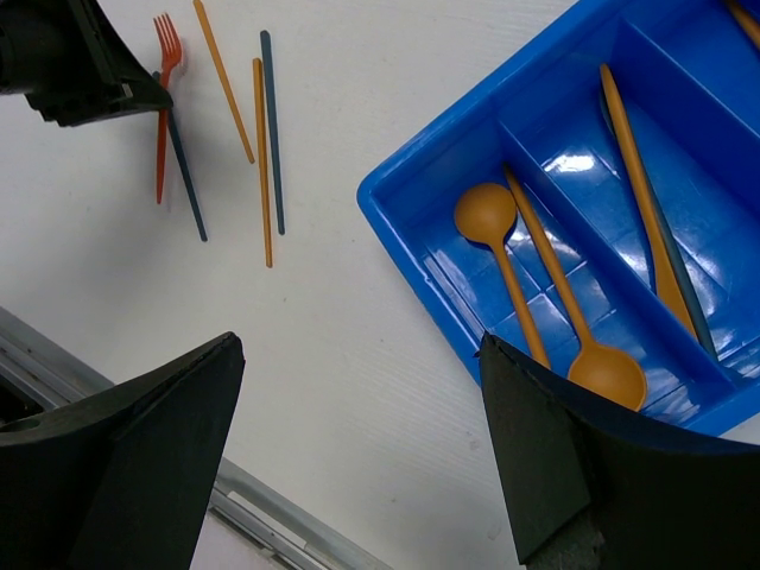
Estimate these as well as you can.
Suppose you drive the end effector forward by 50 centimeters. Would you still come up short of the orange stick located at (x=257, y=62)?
No.

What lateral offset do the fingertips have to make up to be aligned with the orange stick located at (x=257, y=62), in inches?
4.1 inches to the left, roughly.

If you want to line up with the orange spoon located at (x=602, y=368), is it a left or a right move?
right

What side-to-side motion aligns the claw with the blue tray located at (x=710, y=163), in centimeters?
Maybe 19.4 centimeters to the right.

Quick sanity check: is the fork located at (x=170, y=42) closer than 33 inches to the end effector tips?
Yes.

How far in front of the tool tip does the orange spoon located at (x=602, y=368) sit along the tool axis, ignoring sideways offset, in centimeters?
I'd say 5.3 centimeters.

